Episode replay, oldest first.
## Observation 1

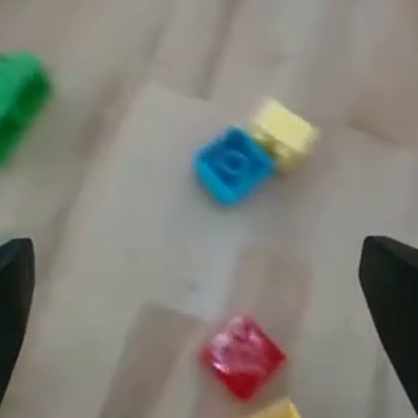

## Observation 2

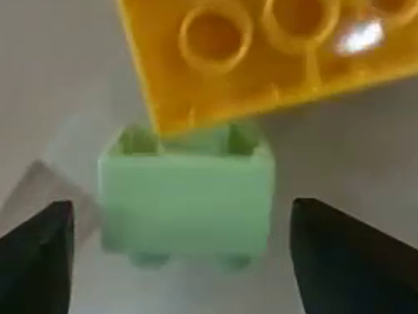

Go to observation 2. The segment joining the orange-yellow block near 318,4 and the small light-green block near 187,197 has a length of 4.3 cm.
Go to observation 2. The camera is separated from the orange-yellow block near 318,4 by 10.0 cm.
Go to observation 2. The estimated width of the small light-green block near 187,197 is 3.2 cm.
